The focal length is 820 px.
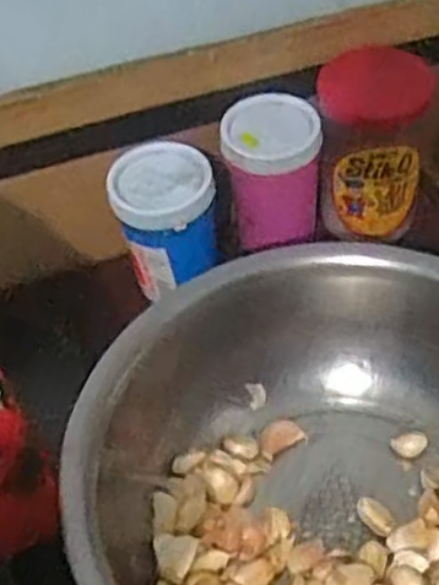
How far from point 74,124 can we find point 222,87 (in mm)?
136

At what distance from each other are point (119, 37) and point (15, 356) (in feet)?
1.105

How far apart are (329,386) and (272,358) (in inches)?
2.20

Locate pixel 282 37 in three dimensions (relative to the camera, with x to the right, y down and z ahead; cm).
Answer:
(5.8, -22.8, 76.1)

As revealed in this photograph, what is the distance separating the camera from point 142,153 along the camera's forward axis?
0.733 meters

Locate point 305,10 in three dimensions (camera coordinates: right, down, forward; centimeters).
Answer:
(8.0, -25.6, 77.4)

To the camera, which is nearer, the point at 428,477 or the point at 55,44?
the point at 428,477

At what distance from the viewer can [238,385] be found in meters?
0.698

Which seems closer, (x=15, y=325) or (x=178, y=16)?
(x=178, y=16)

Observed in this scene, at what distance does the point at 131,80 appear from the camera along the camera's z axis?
0.744 m

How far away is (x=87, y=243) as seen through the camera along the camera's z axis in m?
0.824

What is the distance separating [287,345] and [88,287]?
0.843 feet

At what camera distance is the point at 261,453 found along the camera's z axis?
2.227 ft

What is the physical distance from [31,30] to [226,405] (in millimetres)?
355

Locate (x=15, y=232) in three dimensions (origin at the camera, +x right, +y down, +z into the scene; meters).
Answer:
(-0.191, -0.055, 0.795)

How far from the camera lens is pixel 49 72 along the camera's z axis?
745 millimetres

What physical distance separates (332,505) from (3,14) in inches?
18.99

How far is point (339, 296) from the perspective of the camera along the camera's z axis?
0.666 m

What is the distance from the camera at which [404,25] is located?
766mm

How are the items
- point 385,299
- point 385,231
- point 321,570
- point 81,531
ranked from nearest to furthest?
point 81,531 → point 321,570 → point 385,299 → point 385,231

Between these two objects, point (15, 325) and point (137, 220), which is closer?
point (137, 220)

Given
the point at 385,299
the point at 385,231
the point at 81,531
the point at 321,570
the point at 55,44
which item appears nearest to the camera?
the point at 81,531

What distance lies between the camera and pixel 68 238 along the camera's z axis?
0.815 m
